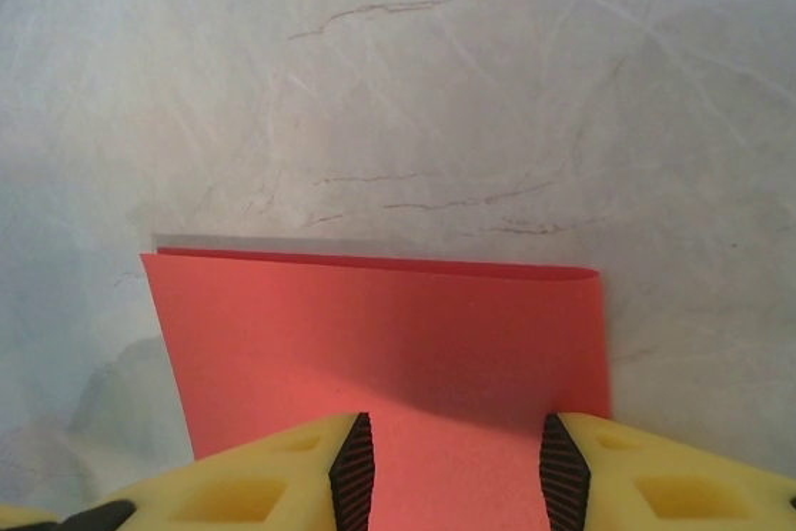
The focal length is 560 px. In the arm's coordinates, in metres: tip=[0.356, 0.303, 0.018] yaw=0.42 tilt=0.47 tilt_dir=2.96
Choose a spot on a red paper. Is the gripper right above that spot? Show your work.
Red paper: pixel (458, 354)
Spot straight below the gripper: (471, 422)
Gap right in the picture ≈ -0.002 m
Gap up in the picture ≈ 0.013 m
Picture right, in the arm's axes = (cos(yaw), sin(yaw)) = (cos(0.42), sin(0.42)) = (0.913, 0.408)
Picture up, in the arm's axes = (-sin(yaw), cos(yaw)) = (-0.408, 0.913)
Move = gap right × picture right + gap up × picture up = -0.002 × (0.913, 0.408) + 0.013 × (-0.408, 0.913) = (-0.007, 0.011) m
New position = tip + move = (0.356, 0.303) + (-0.007, 0.011) = (0.349, 0.314) m
Distance to move = √((-0.007)² + 0.011²) = 0.013 m
Lined up (within 0.02 m)? 0.013 < 0.02, so yes
